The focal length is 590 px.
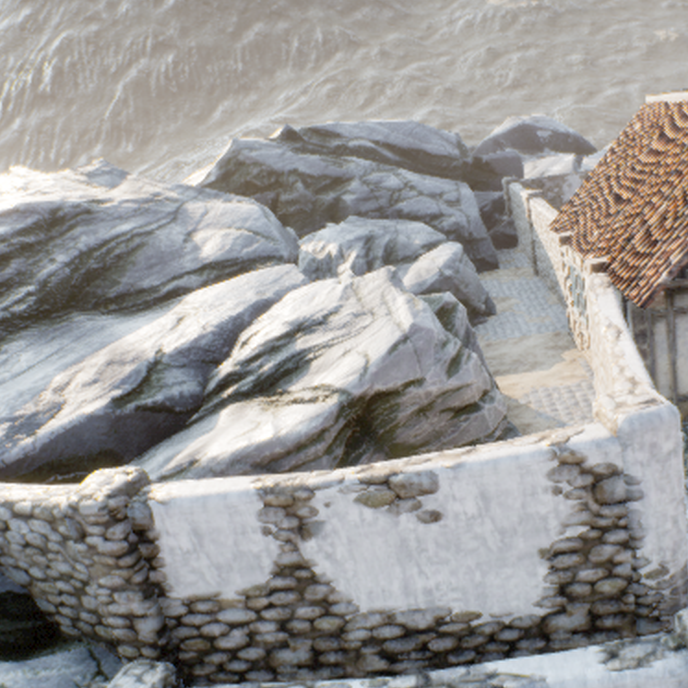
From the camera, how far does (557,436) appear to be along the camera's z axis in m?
6.22

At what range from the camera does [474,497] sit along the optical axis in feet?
20.9

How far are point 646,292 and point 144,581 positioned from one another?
8330 millimetres

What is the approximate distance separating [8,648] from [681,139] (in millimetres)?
14098

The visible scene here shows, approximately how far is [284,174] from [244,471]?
18702 mm

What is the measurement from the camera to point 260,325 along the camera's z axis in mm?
13101

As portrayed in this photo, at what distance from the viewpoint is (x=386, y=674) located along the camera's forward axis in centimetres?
737

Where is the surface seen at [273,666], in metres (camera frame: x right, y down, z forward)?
(-0.79, 3.85, 7.55)

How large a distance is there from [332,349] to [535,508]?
5863 millimetres

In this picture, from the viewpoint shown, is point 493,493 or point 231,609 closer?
point 493,493

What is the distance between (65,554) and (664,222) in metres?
10.5

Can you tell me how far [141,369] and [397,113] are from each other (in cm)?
6312

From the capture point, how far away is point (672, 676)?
5.70 meters

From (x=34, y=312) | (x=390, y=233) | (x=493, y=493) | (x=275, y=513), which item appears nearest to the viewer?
(x=493, y=493)

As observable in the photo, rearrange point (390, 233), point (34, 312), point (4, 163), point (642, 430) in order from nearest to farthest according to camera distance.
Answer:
1. point (642, 430)
2. point (34, 312)
3. point (390, 233)
4. point (4, 163)

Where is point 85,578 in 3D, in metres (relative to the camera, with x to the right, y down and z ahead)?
(-3.03, 2.76, 7.69)

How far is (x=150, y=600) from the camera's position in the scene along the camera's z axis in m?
7.29

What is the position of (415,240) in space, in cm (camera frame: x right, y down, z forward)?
(262, -372, 2067)

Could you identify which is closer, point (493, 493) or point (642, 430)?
point (642, 430)

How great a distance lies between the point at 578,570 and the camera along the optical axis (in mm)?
6525

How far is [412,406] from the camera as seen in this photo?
10.4m

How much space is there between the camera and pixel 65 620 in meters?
8.37

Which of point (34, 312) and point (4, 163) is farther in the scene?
point (4, 163)
